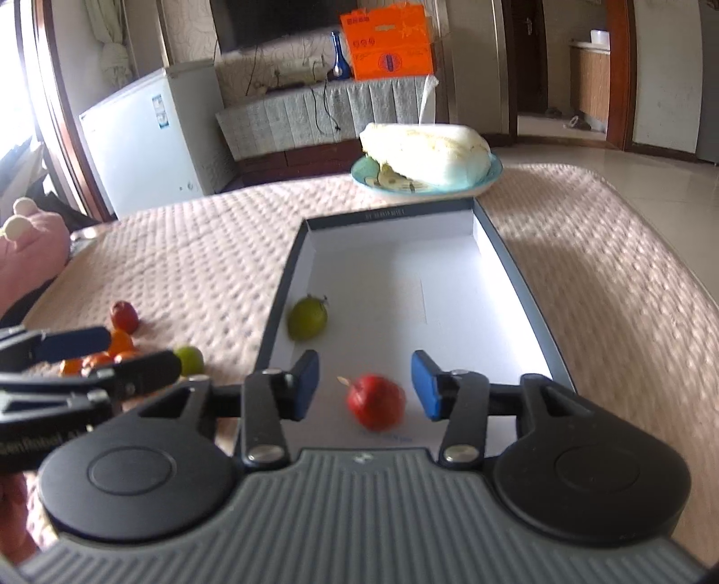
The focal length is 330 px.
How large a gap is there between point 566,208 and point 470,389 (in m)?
0.36

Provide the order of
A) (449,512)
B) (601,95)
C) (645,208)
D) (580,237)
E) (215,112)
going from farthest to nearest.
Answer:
(601,95) > (215,112) > (645,208) > (580,237) > (449,512)

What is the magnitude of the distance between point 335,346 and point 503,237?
20.5 cm

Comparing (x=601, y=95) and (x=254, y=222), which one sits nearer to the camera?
(x=254, y=222)

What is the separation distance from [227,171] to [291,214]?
71.04 inches

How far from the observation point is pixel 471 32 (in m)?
1.51

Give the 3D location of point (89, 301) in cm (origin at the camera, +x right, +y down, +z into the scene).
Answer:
(-39.0, 3.7, 35.3)

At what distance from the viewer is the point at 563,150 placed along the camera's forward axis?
190.6 cm

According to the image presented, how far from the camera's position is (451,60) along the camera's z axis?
1.64 meters

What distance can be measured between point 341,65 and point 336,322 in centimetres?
185.8

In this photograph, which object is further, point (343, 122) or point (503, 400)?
point (343, 122)

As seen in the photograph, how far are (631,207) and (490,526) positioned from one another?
1.577 feet

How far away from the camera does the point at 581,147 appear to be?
1.93m

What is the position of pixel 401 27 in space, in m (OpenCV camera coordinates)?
(0.171, -1.166, 1.242)

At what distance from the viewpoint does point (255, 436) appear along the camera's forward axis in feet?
0.20

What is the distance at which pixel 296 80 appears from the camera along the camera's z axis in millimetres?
1848

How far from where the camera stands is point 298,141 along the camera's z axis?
5.599 ft

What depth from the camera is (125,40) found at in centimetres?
152.3

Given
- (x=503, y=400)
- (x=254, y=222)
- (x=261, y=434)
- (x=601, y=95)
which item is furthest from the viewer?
(x=601, y=95)

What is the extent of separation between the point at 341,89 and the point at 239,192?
4.073ft

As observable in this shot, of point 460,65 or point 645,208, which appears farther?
point 460,65

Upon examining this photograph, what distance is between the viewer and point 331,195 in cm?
45.9

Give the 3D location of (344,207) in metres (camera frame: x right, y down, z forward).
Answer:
(-0.026, -0.089, 0.426)
